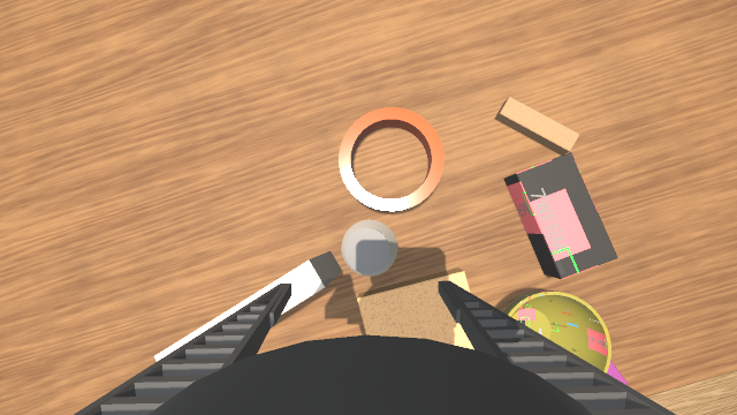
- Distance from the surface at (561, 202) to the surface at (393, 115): 7 inches
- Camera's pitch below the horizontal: 85 degrees
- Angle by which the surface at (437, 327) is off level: 0 degrees
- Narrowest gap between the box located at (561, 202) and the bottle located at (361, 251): 5 inches
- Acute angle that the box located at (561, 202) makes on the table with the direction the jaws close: 70 degrees
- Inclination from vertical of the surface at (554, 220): 90 degrees
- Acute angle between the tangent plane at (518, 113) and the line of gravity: 90 degrees
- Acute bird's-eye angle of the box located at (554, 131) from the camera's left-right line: 31 degrees
